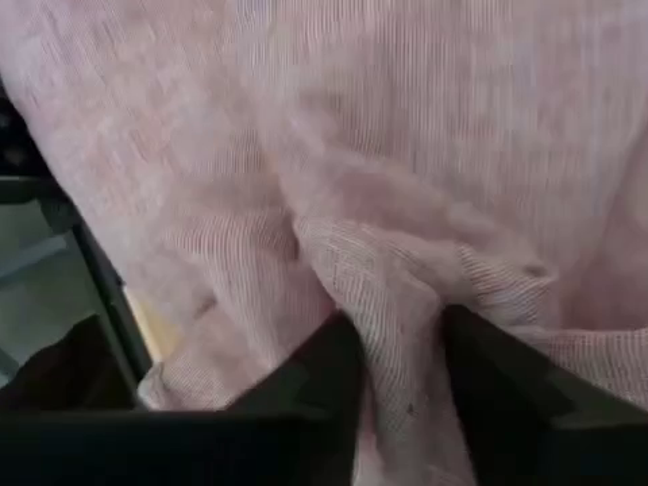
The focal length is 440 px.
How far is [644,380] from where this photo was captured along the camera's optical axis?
10.5 centimetres

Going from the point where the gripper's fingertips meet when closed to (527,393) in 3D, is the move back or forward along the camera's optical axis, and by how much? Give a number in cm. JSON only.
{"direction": "back", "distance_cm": 4.6}

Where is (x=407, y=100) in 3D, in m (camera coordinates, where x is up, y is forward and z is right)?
(0.043, 0.130, 0.025)

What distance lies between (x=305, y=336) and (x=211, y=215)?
45 millimetres

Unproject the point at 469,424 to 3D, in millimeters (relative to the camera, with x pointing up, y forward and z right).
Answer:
(-36, 85, 29)

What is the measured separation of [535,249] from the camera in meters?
0.124

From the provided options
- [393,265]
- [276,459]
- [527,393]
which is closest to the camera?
[276,459]

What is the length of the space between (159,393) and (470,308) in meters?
0.120

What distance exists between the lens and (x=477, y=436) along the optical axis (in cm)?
8.1

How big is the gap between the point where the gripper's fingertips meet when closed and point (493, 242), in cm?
3.5

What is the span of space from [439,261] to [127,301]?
0.628ft

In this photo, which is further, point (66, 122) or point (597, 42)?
point (66, 122)

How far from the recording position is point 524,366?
0.069m

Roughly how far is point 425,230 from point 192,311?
0.113 meters

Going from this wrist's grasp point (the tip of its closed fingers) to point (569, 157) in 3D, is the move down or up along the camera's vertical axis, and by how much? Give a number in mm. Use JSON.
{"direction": "up", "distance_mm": 45}

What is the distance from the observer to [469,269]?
0.104 metres

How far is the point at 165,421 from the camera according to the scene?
36 millimetres

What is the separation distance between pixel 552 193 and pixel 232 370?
0.122 m

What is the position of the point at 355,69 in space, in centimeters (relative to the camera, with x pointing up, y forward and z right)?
(5.3, 13.2, 1.0)

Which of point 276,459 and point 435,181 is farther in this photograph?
point 435,181

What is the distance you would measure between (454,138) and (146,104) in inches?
5.14

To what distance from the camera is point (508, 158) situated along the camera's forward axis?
12.6 cm

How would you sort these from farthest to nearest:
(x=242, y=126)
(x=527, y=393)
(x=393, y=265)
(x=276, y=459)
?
(x=242, y=126), (x=393, y=265), (x=527, y=393), (x=276, y=459)

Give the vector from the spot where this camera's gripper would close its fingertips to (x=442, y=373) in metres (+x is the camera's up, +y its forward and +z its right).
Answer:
(-0.012, -0.004, 0.008)

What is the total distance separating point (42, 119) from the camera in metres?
0.202

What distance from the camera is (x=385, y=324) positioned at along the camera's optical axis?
92mm

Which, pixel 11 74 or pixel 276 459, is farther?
pixel 11 74
